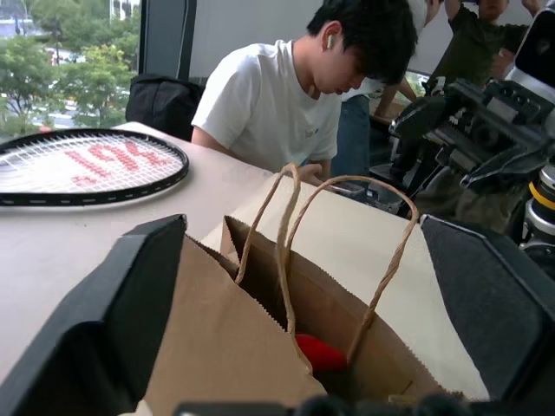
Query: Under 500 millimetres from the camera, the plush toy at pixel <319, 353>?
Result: Yes.
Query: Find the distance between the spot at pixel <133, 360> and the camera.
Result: 69 millimetres.
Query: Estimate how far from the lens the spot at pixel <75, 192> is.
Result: 484 millimetres.
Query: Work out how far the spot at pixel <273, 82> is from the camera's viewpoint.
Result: 828 millimetres.
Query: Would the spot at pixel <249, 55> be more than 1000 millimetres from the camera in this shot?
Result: No.
